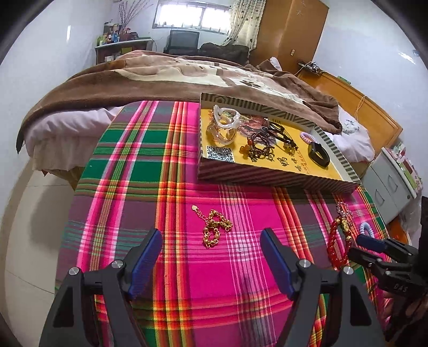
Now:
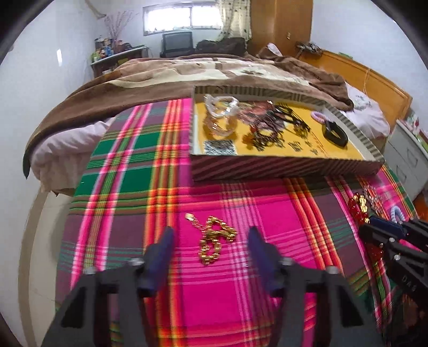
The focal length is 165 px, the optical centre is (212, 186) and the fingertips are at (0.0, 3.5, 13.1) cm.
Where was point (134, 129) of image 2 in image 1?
[142, 124]
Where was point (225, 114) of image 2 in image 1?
[229, 126]
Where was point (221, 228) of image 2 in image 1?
[221, 220]
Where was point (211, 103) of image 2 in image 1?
[217, 114]
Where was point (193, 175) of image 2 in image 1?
[198, 174]
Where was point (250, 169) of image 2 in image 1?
[245, 175]
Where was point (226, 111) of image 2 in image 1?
[231, 124]
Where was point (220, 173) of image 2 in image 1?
[221, 176]
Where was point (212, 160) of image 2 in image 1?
[216, 165]
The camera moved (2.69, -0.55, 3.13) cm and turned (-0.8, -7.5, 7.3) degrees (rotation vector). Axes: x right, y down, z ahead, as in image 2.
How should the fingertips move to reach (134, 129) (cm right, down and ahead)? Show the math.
Match in image 1: (142, 124)
Lens distortion: large, but it mostly cancels out here
Corrected for the turn = (142, 124) rotated by (0.8, 7.5, -7.3) degrees = (159, 132)
Shift in x = 159 - 134 = 25 px
Pixels from centre = 159 - 212 = -53 px
Depth = (focal length * move right - pixels from centre * move ahead) / shift = (165 * 2.69 - (-53) * 3.13) / 25 = (443.85 - (-165.89)) / 25 = 609.74 / 25 = 24.4 cm
Right of the camera: about -13.1 cm
Down from the camera: about -9.7 cm
From the fingertips = (right, down, depth) - fingertips = (-13.1, -9.7, 24.4) - (0.0, 3.5, 13.1) = (-13.1, -13.2, 11.3) cm
Would closing now pinch that exact spot? no
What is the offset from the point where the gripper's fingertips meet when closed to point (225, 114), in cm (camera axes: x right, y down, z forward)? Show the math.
Match in image 1: (229, 126)
Lens distortion: small
Corrected for the turn = (229, 126) rotated by (0.8, 7.5, -7.3) degrees = (243, 119)
Shift in x = 243 - 225 = 18 px
Pixels from centre = 243 - 212 = 31 px
Depth = (focal length * move right - pixels from centre * move ahead) / shift = (165 * 2.69 - 31 * 3.13) / 18 = (443.85 - 97.03) / 18 = 346.82 / 18 = 19.3 cm
Right of the camera: about 1.6 cm
Down from the camera: about -9.2 cm
From the fingertips = (right, down, depth) - fingertips = (1.6, -9.2, 19.3) - (0.0, 3.5, 13.1) = (1.6, -12.7, 6.2) cm
Would closing now pinch that exact spot? no
